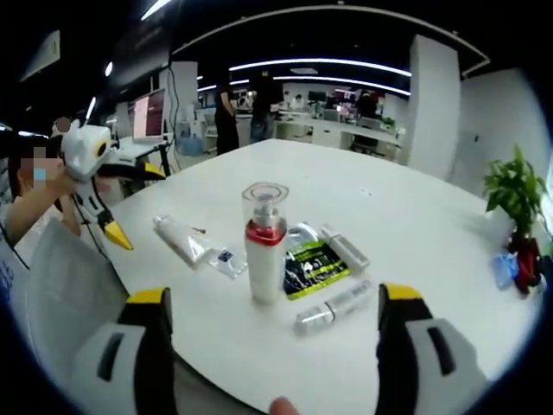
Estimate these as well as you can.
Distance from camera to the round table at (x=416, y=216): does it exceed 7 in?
Yes.

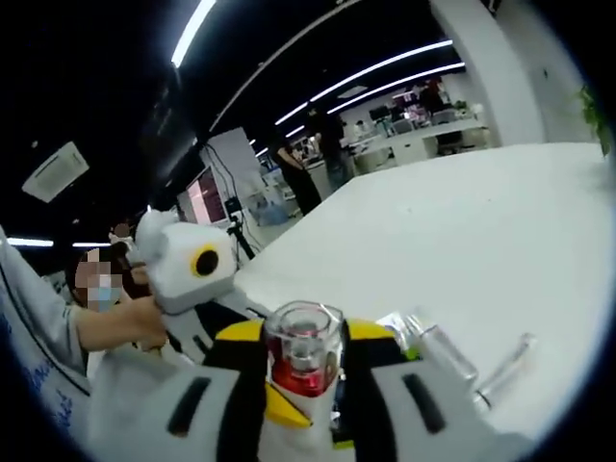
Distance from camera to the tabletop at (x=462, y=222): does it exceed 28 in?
No.

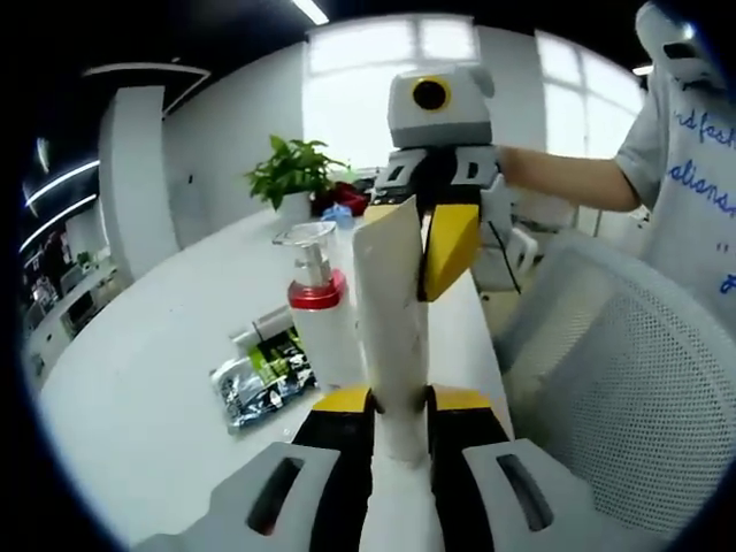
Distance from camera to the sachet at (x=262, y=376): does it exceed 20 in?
No.

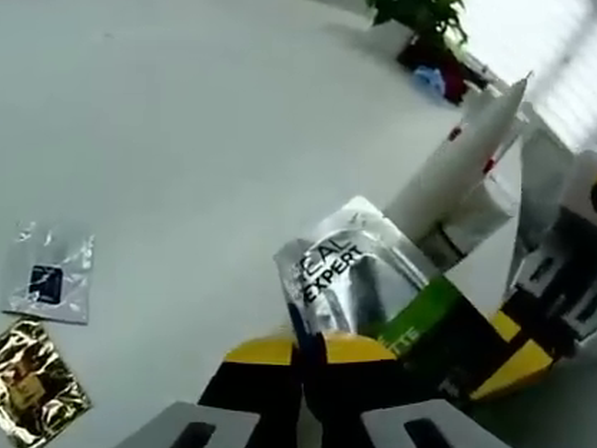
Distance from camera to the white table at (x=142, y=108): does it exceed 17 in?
No.

